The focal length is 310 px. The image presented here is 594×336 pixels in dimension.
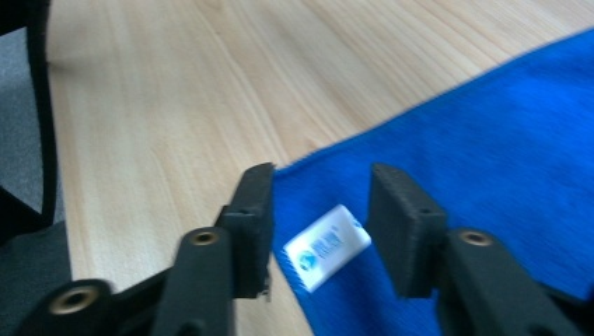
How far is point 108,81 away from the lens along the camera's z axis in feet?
0.66

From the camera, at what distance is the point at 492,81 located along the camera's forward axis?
17.0 centimetres

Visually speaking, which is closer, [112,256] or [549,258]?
[549,258]

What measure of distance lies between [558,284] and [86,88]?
27.3 cm

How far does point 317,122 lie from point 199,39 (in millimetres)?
112

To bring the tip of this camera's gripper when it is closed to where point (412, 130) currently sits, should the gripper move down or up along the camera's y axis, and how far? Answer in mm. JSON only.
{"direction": "up", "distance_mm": 26}

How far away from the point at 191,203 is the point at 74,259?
5.9 centimetres

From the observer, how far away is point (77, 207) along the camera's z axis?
0.517 feet

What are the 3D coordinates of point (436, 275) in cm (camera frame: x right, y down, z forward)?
(3.3, 2.5, 7.2)

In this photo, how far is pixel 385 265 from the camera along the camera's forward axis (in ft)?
0.28

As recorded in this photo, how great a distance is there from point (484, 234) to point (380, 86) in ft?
0.41

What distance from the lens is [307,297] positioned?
0.12 meters

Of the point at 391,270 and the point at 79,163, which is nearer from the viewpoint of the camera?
the point at 391,270

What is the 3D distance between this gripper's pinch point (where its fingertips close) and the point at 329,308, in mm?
51

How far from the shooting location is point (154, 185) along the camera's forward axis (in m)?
0.16

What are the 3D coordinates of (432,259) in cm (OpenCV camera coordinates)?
(3.2, 2.2, 7.2)

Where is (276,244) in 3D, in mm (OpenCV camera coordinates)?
(-9, 34, 135)

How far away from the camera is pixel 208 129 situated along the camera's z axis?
0.17m

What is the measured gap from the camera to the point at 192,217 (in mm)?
149

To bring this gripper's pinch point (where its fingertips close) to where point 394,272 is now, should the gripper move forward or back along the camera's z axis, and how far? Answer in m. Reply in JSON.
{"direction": "back", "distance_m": 0.033}

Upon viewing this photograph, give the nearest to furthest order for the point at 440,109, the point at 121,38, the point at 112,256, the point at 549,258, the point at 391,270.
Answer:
the point at 391,270 < the point at 549,258 < the point at 112,256 < the point at 440,109 < the point at 121,38

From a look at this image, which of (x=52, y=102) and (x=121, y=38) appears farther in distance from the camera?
(x=121, y=38)

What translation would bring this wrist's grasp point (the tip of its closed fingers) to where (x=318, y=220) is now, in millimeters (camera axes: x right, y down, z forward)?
(1, 17, 26)

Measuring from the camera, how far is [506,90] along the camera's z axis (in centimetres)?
16.6

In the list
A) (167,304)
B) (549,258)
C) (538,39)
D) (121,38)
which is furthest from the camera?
(121,38)

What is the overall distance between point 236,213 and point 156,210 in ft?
0.33
